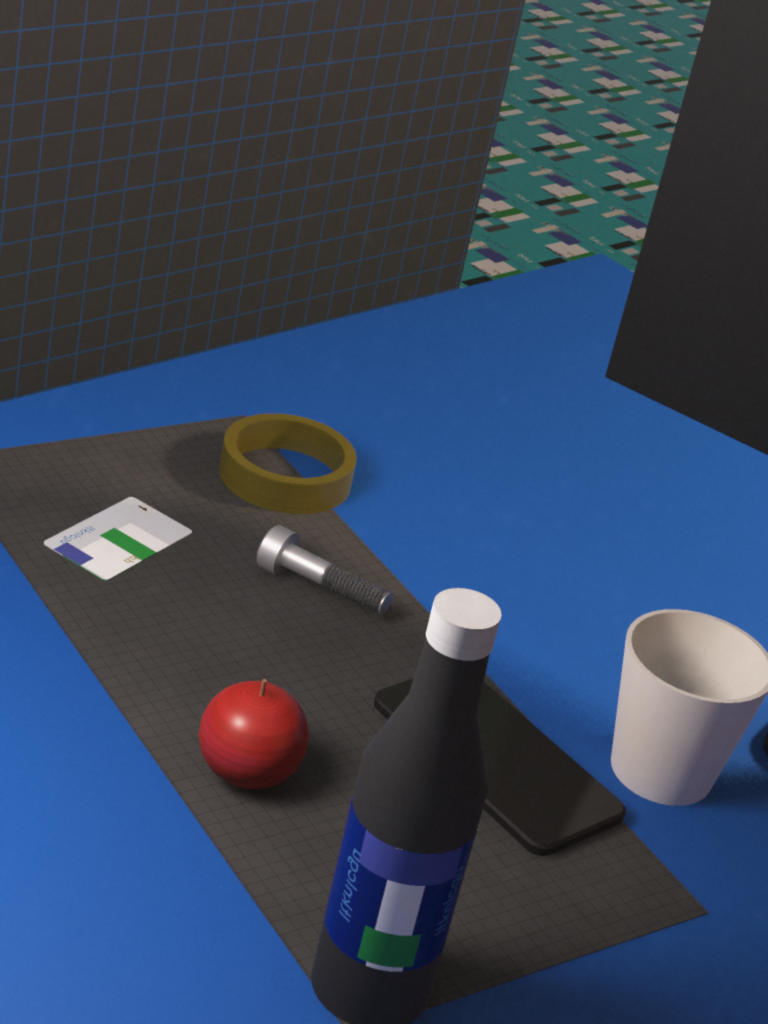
Question: Estimate the roll of tape's real width, not how big it looks in the image. Give it in feet.
Answer: about 0.3 ft

Question: I'd like to know which is nearer the camera: the roll of tape or the cup.
Answer: the cup

